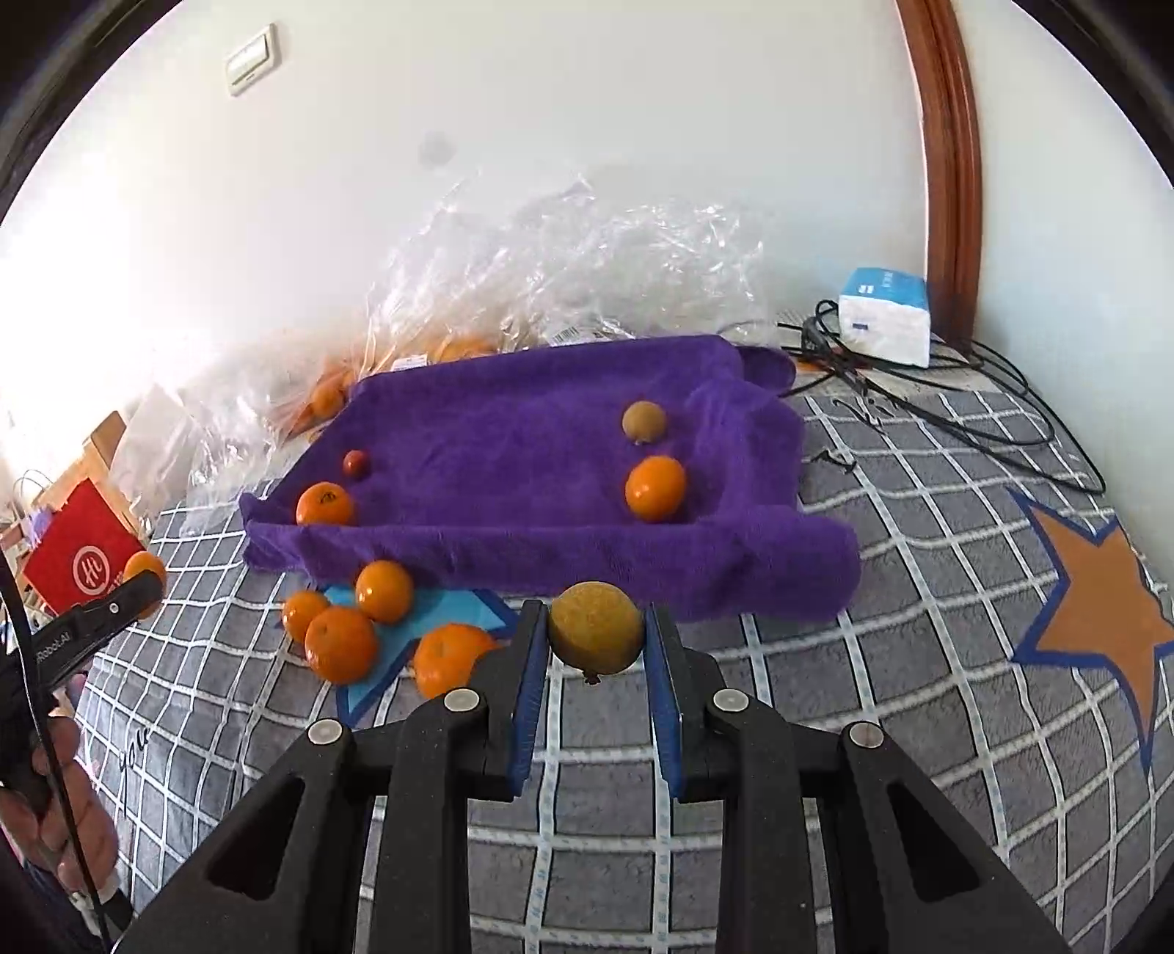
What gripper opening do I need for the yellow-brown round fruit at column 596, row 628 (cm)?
roughly 2.5 cm
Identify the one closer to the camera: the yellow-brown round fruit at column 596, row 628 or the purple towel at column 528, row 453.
the yellow-brown round fruit
